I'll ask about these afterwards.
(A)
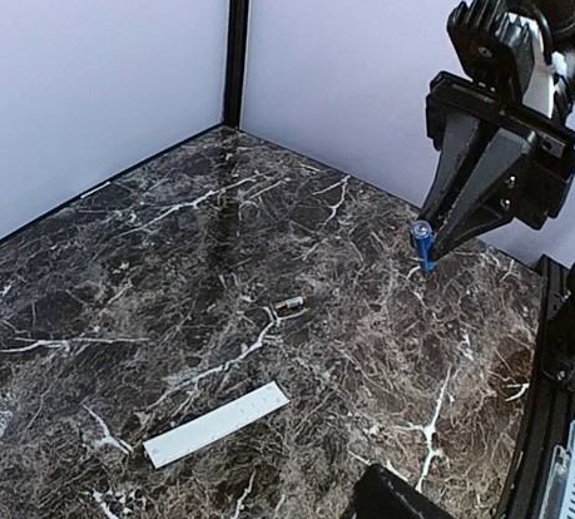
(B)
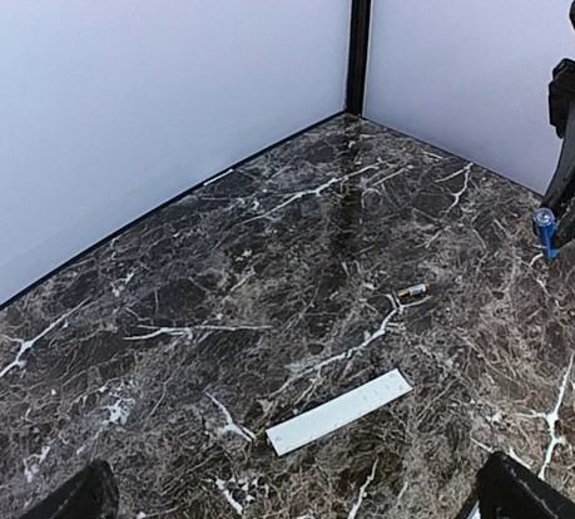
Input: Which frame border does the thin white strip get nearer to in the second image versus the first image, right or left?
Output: right
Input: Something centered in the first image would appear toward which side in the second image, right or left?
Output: right
